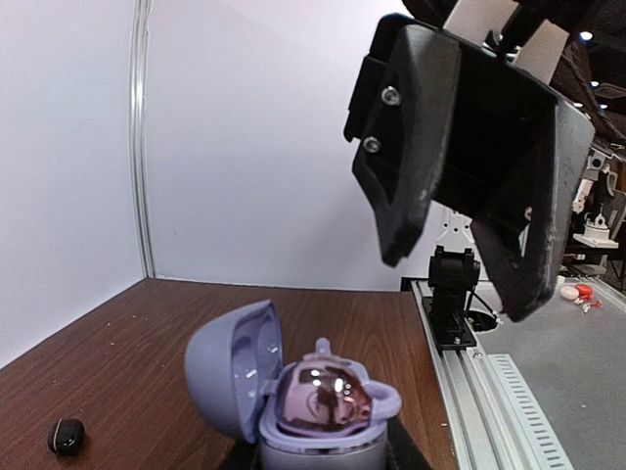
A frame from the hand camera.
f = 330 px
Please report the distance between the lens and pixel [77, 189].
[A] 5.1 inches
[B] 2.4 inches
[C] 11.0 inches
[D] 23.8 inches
D
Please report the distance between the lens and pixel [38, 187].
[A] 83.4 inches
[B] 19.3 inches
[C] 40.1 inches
B
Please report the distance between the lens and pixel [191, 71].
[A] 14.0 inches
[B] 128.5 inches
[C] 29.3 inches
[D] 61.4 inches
C
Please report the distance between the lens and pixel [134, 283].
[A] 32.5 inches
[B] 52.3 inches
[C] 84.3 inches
A
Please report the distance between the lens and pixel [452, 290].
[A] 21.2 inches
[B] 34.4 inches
A
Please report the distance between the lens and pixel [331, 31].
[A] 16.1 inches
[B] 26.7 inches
B
